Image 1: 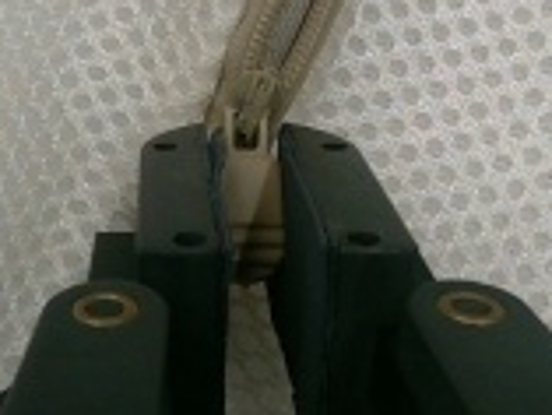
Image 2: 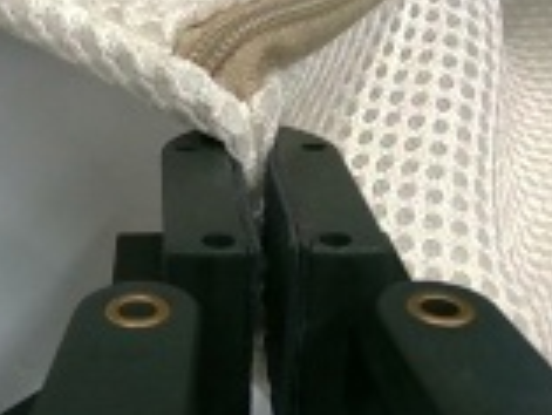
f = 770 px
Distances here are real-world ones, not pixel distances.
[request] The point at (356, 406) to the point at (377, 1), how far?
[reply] About 7.9 centimetres
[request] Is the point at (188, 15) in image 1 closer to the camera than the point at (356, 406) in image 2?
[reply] No
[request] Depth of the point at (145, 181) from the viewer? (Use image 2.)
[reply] About 15.3 centimetres
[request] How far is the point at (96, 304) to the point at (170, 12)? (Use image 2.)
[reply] About 4.9 centimetres
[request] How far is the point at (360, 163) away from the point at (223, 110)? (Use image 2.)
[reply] About 2.8 centimetres
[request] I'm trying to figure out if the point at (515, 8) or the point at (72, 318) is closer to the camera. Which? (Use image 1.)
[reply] The point at (72, 318)
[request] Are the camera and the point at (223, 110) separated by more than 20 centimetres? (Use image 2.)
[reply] No
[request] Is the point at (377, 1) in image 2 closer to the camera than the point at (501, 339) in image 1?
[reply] No
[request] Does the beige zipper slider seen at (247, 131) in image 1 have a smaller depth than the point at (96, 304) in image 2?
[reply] No
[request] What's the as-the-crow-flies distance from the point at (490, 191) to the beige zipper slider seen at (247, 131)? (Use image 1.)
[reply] About 3.7 centimetres
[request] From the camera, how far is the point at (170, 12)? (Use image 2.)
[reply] About 10.7 centimetres
